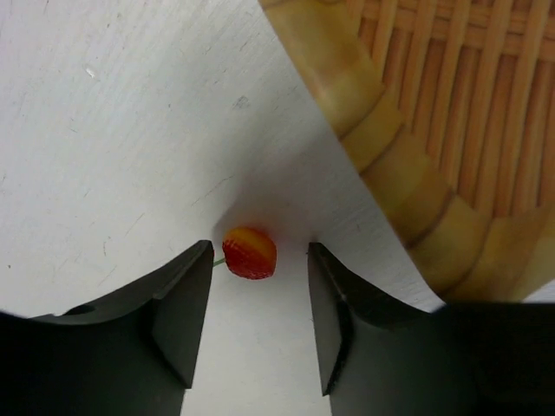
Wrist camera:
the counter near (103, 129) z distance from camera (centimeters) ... 13.1
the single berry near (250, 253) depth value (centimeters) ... 14.0
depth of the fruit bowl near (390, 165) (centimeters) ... 5.7
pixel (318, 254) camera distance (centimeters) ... 12.4
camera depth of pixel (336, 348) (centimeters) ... 8.2
